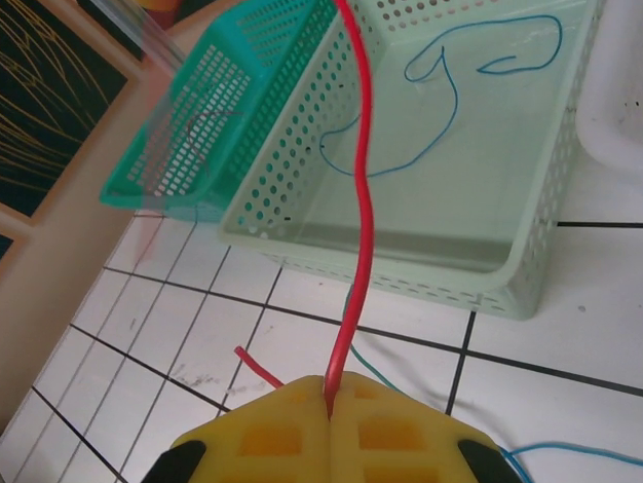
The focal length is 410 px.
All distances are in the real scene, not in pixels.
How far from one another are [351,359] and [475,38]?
0.342 metres

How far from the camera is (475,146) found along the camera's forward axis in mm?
345

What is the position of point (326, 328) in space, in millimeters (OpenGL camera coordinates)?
(4, -73, -342)

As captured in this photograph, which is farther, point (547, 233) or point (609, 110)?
point (547, 233)

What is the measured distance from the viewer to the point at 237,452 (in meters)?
0.062

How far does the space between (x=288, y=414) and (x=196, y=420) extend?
349 mm

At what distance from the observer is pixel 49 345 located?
66.8 centimetres

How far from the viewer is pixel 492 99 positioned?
0.361m

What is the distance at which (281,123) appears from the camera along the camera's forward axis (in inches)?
15.49

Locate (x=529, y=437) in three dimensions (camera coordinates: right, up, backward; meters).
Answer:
(0.116, -0.109, -0.223)

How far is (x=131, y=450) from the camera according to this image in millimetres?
403

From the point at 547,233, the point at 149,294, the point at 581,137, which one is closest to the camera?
the point at 581,137

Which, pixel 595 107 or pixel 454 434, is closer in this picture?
pixel 454 434

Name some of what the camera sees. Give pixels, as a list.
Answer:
- red cable (367,206)

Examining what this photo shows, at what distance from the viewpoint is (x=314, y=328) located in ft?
1.146

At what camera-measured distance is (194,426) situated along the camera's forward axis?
1.217 ft

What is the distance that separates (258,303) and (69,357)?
0.363 meters

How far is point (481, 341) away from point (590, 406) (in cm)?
6.7
